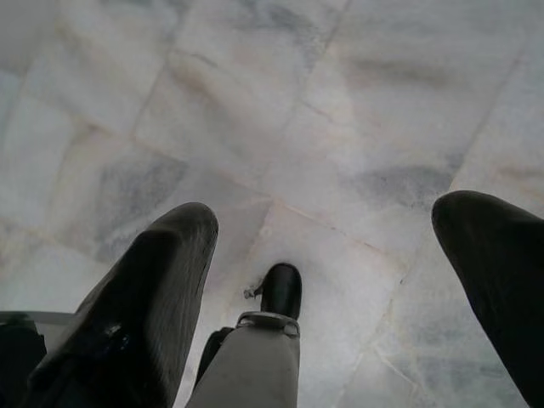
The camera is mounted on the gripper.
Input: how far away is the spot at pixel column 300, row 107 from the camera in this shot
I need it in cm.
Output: 65.8
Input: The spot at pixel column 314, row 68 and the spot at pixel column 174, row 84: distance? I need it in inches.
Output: 11.0
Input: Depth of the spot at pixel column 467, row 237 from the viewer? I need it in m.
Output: 0.084
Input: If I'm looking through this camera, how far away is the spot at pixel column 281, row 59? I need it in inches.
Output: 26.2
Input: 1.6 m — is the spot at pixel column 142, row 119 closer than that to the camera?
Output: yes
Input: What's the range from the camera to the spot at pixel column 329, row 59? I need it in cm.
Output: 65.7
